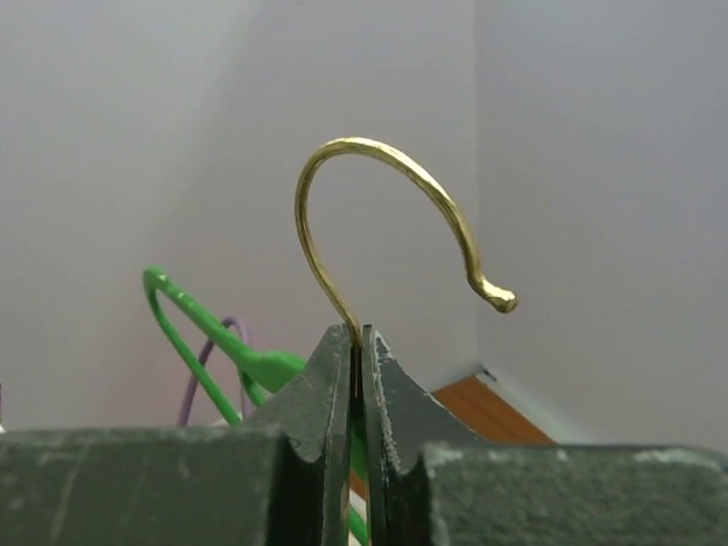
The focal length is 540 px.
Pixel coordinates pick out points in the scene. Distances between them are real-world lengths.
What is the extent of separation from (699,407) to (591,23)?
0.505m

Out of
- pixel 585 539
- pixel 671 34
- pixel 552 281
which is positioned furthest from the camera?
pixel 552 281

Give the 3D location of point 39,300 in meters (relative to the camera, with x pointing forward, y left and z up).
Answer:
(0.712, 0.435, -0.037)

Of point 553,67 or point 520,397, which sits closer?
point 553,67

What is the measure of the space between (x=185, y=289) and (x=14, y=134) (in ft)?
0.955

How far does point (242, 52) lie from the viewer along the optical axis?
2.354 ft

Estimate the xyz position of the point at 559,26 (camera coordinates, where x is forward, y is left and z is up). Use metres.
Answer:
(0.722, -0.264, 0.333)

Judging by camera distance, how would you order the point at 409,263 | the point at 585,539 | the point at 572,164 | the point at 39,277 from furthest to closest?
1. the point at 409,263
2. the point at 572,164
3. the point at 39,277
4. the point at 585,539

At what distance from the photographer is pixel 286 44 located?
2.423 feet

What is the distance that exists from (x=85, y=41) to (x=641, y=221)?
72.2cm

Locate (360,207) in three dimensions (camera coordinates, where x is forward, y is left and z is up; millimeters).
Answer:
(875, 6, 107)

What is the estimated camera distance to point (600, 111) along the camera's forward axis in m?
0.700

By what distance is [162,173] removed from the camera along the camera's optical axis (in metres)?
0.725

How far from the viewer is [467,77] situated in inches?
34.74

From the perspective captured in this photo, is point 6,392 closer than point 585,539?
No

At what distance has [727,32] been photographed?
541mm

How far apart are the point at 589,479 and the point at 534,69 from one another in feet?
2.769

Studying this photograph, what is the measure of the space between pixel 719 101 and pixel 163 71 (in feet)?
2.129

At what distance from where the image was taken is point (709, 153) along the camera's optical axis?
58.6 cm

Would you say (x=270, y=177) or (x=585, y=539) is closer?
(x=585, y=539)

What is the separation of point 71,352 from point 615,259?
76.9 centimetres

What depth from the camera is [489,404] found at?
1.005m

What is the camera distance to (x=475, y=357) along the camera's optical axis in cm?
112.0
